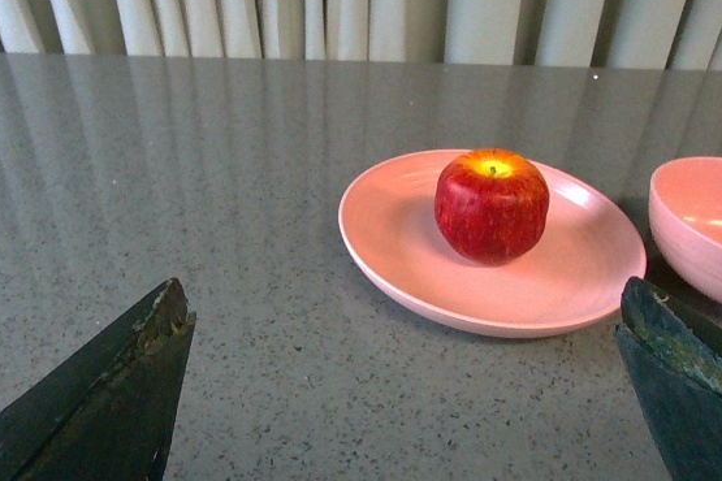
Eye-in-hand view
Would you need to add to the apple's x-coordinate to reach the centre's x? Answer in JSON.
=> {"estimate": "no"}
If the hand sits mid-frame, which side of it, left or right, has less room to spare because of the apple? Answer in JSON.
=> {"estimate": "right"}
